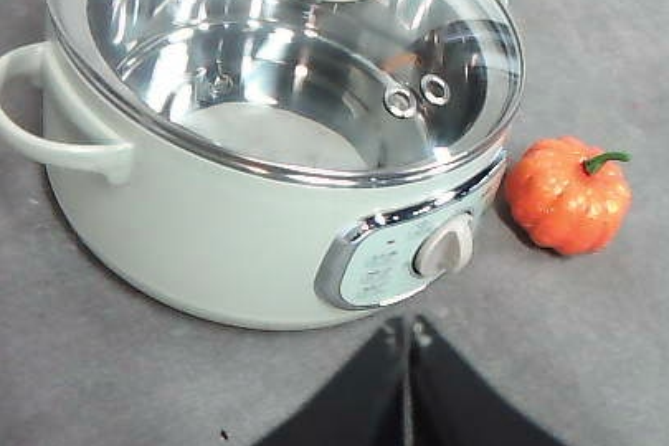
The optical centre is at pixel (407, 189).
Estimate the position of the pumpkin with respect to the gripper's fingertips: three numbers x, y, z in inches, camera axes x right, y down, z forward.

4.0, -0.9, 13.6

